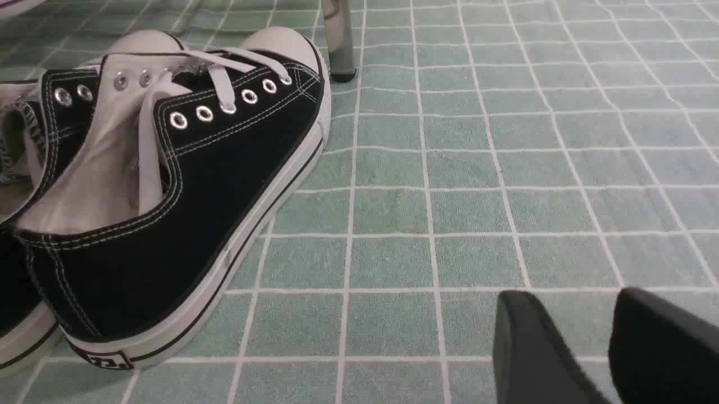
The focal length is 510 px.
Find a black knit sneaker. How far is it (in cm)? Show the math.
Location: (195, 159)
Endpoints: (91, 126), (253, 239)
Span in pixels = √((253 - 91)² + (239 - 126)²) = 198 px
True span ≈ 10.2 cm
Depth = focal length · true span / span in pixels = 510 · 10.2 / 198 = 26.3 cm
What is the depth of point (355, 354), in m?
0.252
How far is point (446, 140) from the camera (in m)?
0.372
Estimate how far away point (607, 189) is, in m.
0.328
